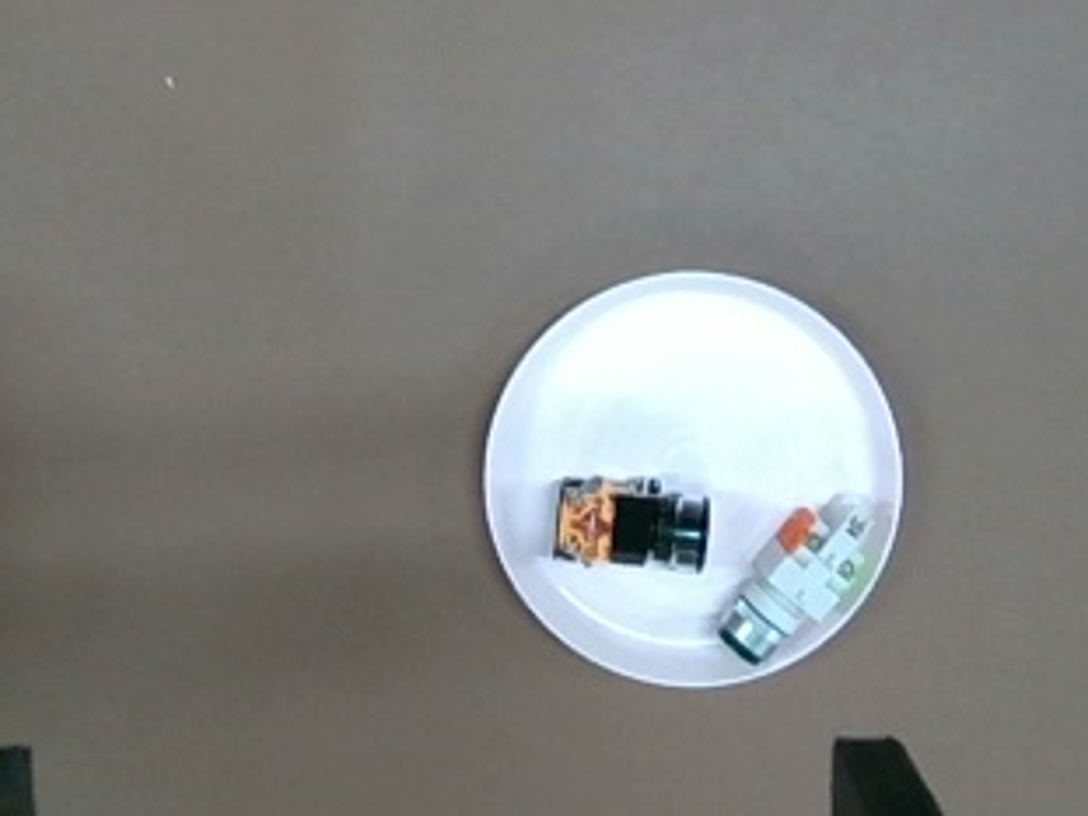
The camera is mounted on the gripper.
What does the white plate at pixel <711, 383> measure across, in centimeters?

About 18.6cm, judging by the image.

